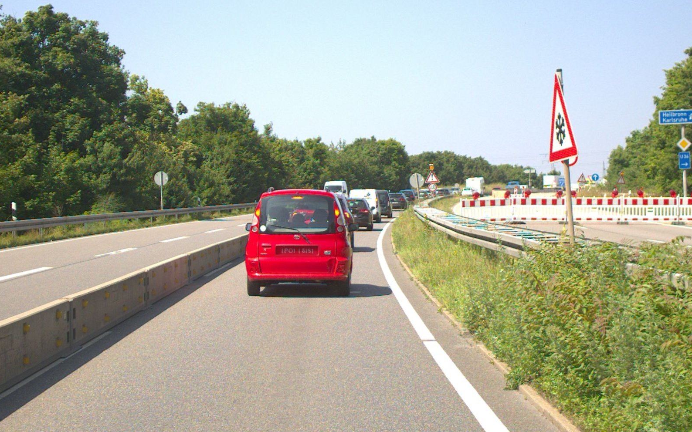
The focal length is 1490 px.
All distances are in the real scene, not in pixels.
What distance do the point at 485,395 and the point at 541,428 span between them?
1.70m

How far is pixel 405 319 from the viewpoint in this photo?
18596 mm

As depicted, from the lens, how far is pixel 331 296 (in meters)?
22.9

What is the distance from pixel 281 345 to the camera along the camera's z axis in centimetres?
1522

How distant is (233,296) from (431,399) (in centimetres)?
1143

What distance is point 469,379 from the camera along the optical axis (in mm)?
12578

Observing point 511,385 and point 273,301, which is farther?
point 273,301

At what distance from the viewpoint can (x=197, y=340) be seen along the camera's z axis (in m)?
15.9

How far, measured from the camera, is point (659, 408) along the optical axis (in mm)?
7104

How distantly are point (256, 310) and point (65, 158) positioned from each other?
49.5 meters

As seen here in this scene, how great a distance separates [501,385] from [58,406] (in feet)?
12.1

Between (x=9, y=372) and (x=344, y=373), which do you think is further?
(x=344, y=373)

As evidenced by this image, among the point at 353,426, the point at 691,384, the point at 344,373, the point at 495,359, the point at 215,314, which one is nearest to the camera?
the point at 691,384

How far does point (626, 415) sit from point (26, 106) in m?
61.9

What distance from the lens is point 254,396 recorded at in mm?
11344

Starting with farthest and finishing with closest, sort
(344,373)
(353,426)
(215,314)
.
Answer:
(215,314)
(344,373)
(353,426)

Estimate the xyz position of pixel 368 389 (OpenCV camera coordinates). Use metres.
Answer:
(0.17, 1.37, 11.88)

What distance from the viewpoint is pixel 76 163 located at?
7931 centimetres

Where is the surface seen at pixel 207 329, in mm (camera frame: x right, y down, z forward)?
(-1582, 1289, 17004)

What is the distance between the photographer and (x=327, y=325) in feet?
58.5

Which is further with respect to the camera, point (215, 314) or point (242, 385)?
point (215, 314)

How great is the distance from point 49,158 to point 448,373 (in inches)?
2234

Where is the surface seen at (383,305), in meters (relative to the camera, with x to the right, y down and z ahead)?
(0.52, 1.26, 21.01)
